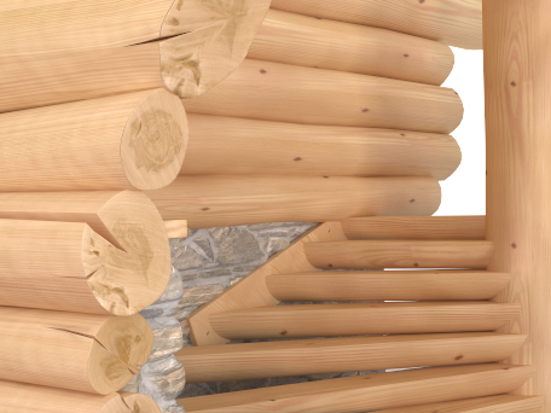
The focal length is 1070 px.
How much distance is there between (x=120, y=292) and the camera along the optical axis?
3.88 m

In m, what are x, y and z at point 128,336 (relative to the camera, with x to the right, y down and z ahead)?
(-0.54, 0.48, 3.96)

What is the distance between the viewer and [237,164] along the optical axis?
6258 millimetres

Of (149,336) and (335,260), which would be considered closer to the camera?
(149,336)

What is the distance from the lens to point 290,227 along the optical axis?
22.4ft

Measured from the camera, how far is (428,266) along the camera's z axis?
666 centimetres

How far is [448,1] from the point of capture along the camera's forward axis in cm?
790

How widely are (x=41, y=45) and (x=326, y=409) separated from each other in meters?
2.53

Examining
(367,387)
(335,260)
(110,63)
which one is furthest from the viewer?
(335,260)

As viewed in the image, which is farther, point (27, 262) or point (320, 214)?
point (320, 214)

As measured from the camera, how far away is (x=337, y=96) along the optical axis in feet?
22.8

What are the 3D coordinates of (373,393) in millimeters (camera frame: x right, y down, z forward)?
(529, 1002, 5697)

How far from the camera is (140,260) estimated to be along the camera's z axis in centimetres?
395

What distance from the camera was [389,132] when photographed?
7475mm

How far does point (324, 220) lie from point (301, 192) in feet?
1.20

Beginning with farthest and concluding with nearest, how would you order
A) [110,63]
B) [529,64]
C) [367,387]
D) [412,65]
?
[412,65] > [529,64] > [367,387] > [110,63]

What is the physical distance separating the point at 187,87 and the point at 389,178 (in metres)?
3.80

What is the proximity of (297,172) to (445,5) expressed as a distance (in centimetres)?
204

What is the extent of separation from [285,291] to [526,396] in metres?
1.57

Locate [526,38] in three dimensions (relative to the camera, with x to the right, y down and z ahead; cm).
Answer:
(147, -99, 631)

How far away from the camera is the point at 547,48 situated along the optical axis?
20.7 feet

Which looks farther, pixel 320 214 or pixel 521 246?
pixel 320 214

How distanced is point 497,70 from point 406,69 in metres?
1.34
